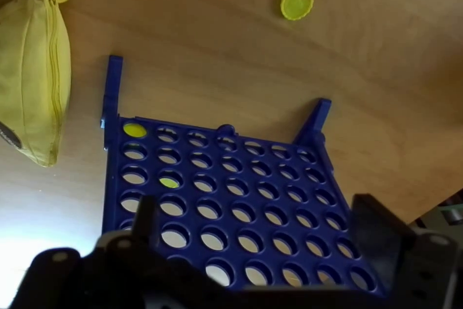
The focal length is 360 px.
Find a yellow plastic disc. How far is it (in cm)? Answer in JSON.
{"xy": [296, 4], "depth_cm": 35.6}
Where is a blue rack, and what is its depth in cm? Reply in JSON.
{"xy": [255, 210], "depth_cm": 34.4}
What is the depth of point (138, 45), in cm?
38.3
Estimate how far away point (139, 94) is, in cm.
42.9
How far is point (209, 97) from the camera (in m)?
0.440
